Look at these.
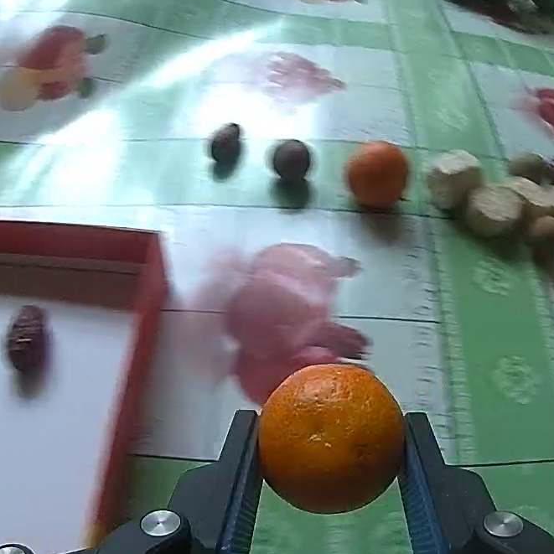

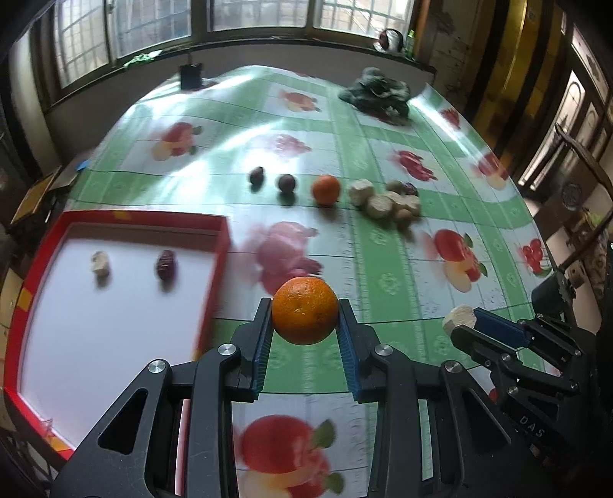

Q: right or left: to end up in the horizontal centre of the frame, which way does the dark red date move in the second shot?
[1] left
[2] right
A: [2]
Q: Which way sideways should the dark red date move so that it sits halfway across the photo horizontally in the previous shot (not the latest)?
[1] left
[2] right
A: [2]
